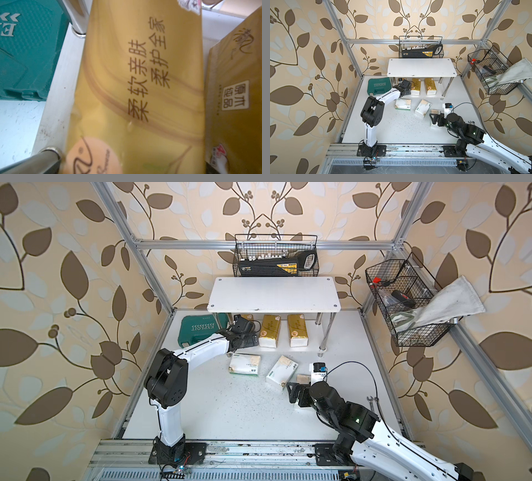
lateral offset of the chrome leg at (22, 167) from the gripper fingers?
The sideways correction needed to align the end effector with the chrome leg at (22, 167) is 0.081 m left.
